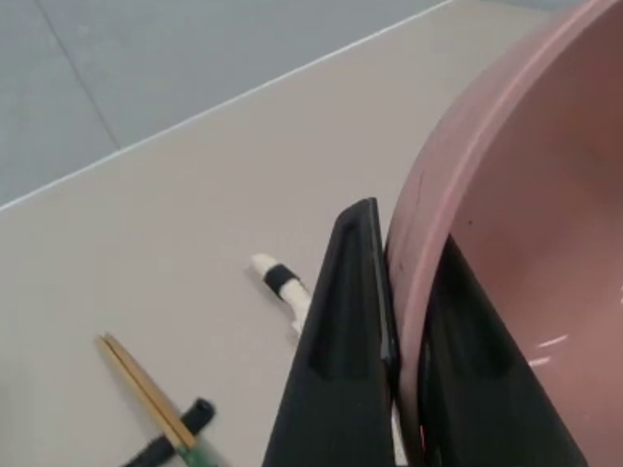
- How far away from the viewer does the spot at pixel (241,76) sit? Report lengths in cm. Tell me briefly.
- Depth: 72.5 cm.
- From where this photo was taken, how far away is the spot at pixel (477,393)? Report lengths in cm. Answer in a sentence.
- The spot at pixel (477,393) sits about 7.1 cm away.
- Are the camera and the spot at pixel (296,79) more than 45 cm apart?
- yes
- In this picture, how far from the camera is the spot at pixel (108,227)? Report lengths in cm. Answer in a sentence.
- It's roughly 57.5 cm from the lens.
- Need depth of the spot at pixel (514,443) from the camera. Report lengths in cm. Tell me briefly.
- About 6.4 cm.
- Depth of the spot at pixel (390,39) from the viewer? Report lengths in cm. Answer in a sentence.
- It's 83.2 cm away.
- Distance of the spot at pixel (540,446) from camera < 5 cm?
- no
